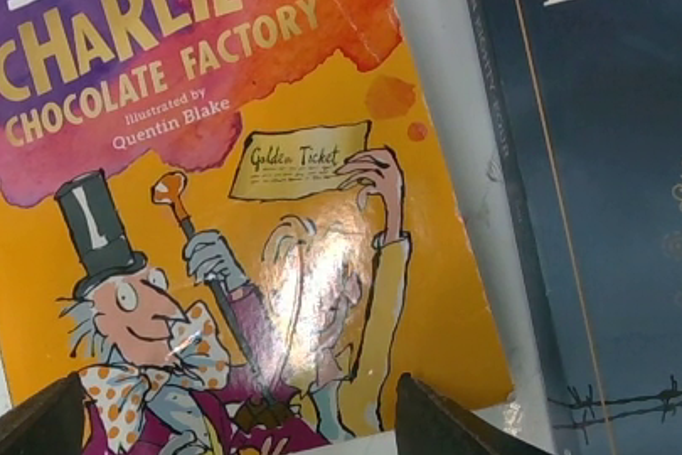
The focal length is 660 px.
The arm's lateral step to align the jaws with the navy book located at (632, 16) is 9.1 cm right.
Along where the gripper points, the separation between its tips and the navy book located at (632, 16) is 6.6 cm.
